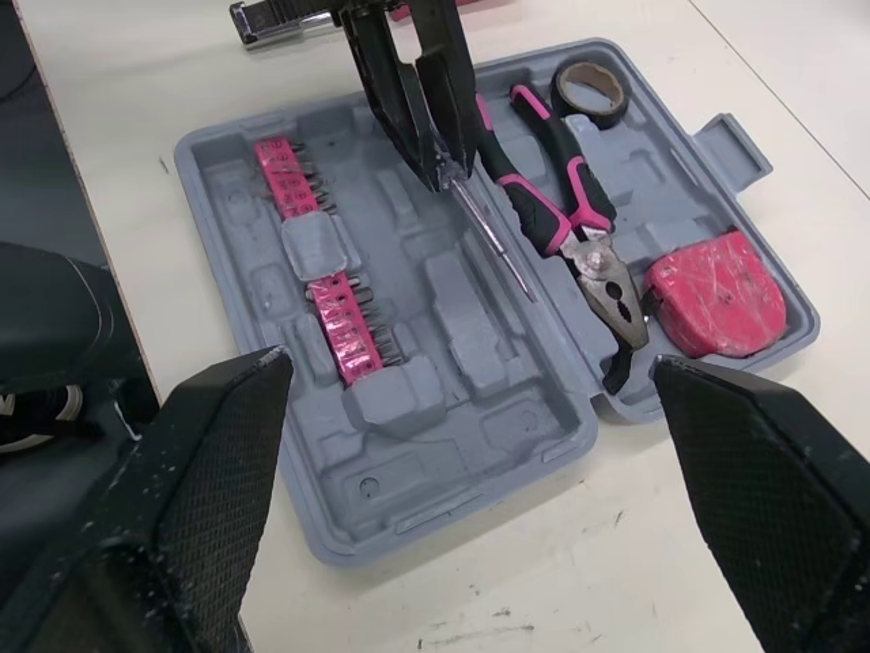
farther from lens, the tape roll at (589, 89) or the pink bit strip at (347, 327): tape roll
